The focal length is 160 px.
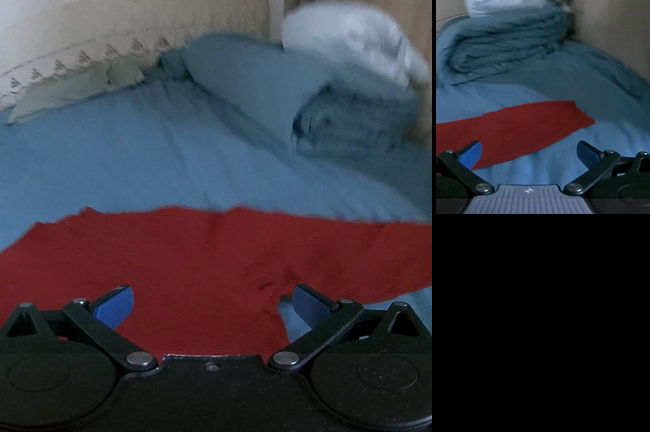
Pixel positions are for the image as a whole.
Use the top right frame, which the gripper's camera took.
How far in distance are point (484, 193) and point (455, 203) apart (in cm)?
1.4

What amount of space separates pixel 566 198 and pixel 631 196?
0.028 meters

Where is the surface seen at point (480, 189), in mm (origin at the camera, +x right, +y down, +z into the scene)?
(-26, 35, 55)

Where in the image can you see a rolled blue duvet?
(504, 46)

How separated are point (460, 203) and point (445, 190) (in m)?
0.011

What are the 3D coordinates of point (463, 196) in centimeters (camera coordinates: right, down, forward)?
(-3.1, 3.5, 4.8)

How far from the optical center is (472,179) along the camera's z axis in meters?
0.061

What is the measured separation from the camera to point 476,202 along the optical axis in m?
0.046

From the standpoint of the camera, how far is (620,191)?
53mm

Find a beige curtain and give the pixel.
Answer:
[619, 29]

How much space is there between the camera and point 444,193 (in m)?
0.046

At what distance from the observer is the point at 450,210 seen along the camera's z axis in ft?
0.126

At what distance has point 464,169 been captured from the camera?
0.068 metres

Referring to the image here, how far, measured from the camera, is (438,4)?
3.205 feet

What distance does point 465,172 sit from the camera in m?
0.067
